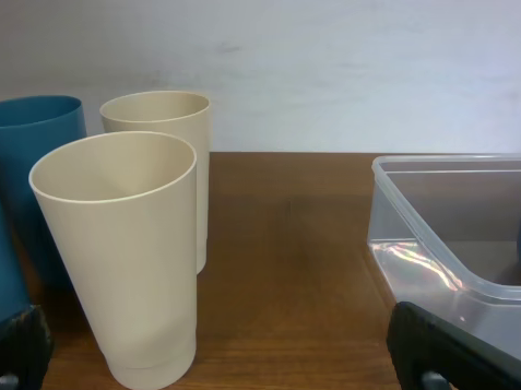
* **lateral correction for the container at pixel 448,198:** Right.
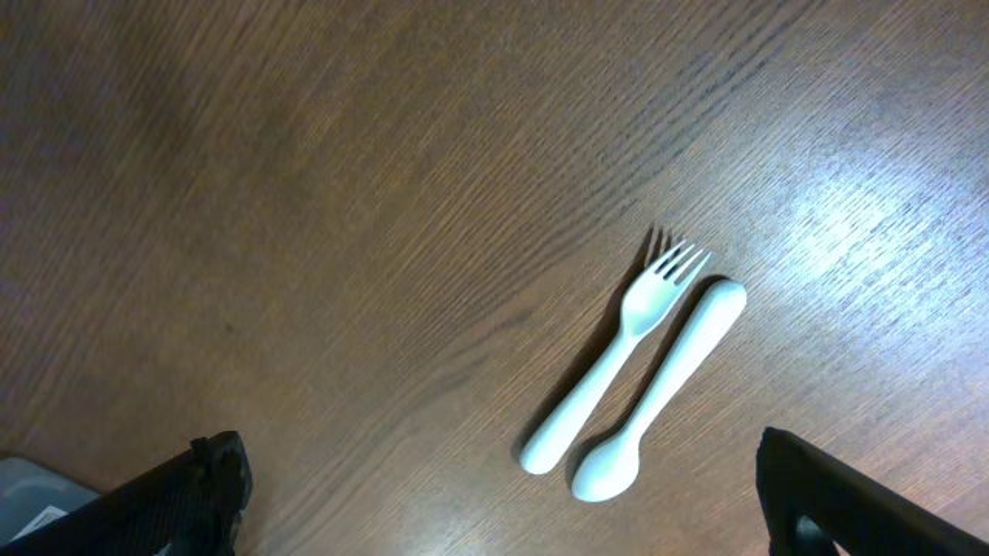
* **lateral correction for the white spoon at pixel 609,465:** Right.
